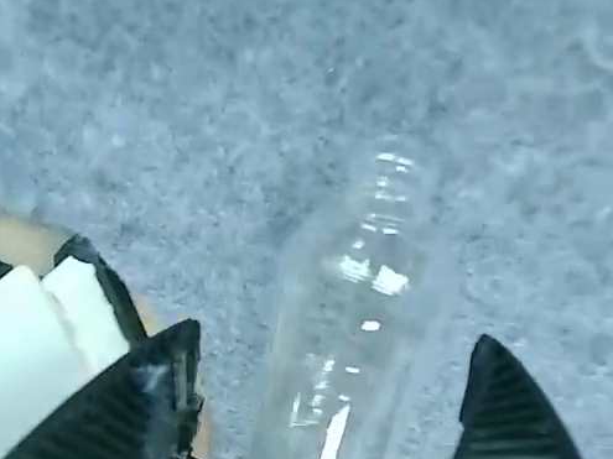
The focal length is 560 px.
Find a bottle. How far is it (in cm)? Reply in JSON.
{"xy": [364, 277], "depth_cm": 16.0}
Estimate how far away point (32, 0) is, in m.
0.151
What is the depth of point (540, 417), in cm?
9.3
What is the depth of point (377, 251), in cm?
15.5
